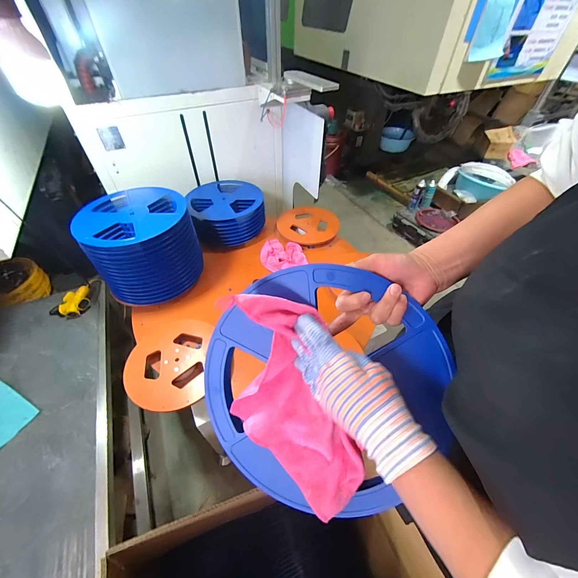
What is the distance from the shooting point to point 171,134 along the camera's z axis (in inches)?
43.33

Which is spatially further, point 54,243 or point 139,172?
point 54,243

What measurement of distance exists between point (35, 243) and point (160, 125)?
113.8cm

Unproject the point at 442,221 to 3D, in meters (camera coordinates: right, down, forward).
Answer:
(1.116, -0.494, 1.991)

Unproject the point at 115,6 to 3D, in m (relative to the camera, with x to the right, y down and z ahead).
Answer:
(-0.535, -0.871, 0.844)

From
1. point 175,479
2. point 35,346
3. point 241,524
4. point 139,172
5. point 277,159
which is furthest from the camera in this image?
point 277,159

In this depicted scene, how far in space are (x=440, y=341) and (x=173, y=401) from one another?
639 mm

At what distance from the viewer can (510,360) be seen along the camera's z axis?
0.20 meters

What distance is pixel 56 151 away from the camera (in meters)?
1.27

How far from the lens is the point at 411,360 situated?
1.096ft

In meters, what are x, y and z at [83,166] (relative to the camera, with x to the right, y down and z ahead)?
(-1.040, -0.619, 1.388)

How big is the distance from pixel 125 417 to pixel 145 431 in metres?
0.10

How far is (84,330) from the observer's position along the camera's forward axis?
95.2 centimetres

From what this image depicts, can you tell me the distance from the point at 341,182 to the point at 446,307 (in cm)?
258.3

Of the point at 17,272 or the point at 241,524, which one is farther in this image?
the point at 17,272

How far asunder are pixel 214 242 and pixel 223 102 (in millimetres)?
567

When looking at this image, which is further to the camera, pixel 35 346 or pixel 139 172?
pixel 139 172

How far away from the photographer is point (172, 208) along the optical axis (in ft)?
3.08

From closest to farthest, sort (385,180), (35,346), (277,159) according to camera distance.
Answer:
(35,346) < (277,159) < (385,180)

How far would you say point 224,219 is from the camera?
1.04m

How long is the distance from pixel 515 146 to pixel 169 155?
2471 millimetres

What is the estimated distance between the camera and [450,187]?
2134 mm

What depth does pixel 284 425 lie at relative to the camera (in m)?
0.36
